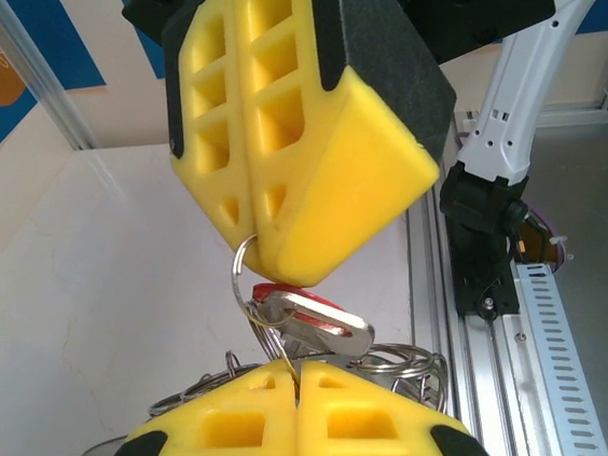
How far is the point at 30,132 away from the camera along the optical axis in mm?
809

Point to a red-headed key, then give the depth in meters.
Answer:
[308,311], 0.086 meters

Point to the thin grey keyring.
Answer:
(236,275)

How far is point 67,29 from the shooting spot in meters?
0.742

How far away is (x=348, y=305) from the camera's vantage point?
0.556 m

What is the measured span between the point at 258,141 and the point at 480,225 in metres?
0.447

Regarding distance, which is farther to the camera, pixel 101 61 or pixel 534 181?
pixel 101 61

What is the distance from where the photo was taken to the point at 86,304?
629 mm

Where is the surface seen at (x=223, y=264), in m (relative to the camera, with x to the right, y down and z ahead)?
(-0.121, 0.055, 0.635)

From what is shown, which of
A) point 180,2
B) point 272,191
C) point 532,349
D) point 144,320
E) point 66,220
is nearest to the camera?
point 272,191

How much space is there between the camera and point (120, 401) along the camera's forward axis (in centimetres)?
51.8

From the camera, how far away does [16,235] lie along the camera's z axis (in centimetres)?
76.2

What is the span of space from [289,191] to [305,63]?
2.3 centimetres

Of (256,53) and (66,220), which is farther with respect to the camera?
(66,220)

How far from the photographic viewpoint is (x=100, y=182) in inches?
32.46

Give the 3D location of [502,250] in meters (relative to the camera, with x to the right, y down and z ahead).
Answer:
(0.243, 0.028, 0.524)

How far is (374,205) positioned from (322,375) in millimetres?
35

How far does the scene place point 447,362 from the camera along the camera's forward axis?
1.610 feet

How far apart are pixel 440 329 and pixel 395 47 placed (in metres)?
0.483
